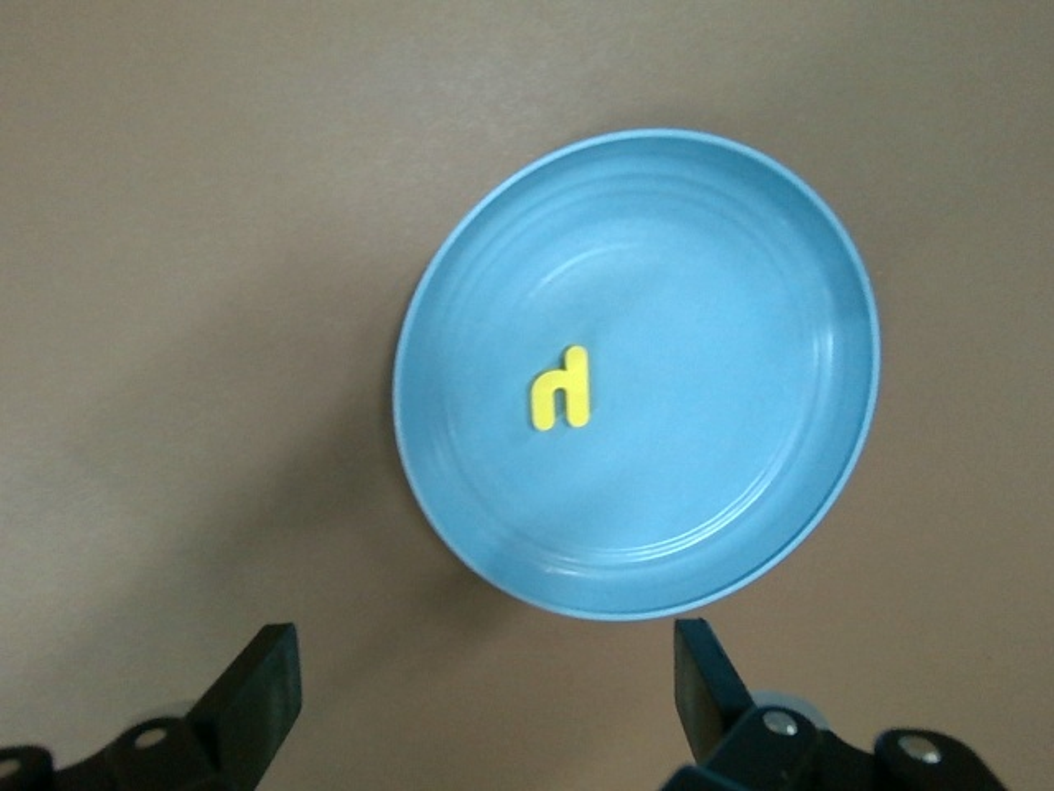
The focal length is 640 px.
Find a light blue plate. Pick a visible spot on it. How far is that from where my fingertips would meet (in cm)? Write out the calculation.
Where the fingertips would meet: pixel (488, 630), depth ≈ 16.4 cm
Light blue plate: pixel (707, 328), depth ≈ 26.6 cm
Ahead = object depth − fingertip depth = 26.6 − 16.4 = 10.2 cm
Right of the fingertips ≈ 8.5 cm
Down from the fingertips ≈ -8.9 cm
Distance = √(ahead² + right² + down²) = √(10.2² + 8.5² + (-8.9)²) = 16.0 cm
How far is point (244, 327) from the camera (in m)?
0.242
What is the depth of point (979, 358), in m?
0.295
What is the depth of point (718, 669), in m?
0.123
